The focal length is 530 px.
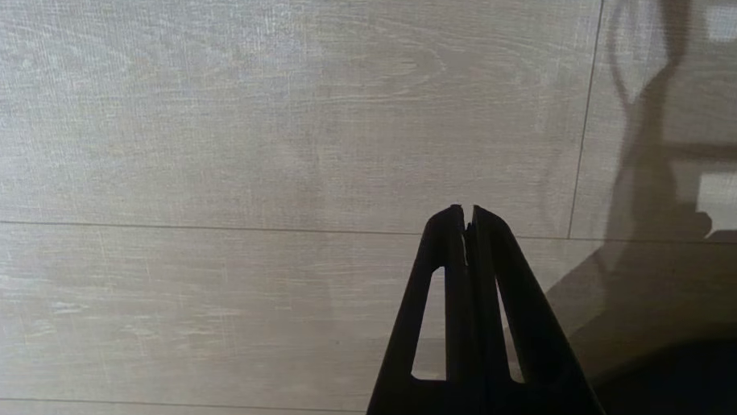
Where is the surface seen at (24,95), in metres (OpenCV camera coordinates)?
(-0.275, -0.089, 0.456)

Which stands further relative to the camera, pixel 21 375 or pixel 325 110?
pixel 21 375

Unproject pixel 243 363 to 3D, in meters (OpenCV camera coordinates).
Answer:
(-0.122, 0.154, 0.519)

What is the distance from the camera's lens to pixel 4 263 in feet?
1.686

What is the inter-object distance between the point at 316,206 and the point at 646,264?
0.963ft

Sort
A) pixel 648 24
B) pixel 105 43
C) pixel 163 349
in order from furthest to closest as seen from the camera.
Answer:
pixel 163 349, pixel 105 43, pixel 648 24

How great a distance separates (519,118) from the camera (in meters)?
0.413

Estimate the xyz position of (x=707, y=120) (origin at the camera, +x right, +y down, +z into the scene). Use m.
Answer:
(0.269, -0.070, 0.395)

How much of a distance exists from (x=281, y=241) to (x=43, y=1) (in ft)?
0.827

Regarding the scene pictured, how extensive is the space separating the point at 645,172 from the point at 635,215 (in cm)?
3.8

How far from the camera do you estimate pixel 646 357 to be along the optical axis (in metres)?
0.468

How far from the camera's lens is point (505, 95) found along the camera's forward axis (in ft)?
1.341

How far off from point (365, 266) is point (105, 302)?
252mm

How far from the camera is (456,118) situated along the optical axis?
41.9 cm

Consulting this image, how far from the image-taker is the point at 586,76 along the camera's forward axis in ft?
1.302

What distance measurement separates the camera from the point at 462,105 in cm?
41.5

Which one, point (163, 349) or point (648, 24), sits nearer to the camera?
point (648, 24)

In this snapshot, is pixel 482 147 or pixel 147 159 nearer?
pixel 482 147

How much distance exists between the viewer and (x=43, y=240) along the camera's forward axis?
0.500 meters

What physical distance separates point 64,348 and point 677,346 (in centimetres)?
59.8

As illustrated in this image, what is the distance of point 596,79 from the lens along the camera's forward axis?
396 millimetres

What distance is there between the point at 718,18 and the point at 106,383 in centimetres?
63.9

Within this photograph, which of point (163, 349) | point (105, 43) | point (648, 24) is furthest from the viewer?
point (163, 349)
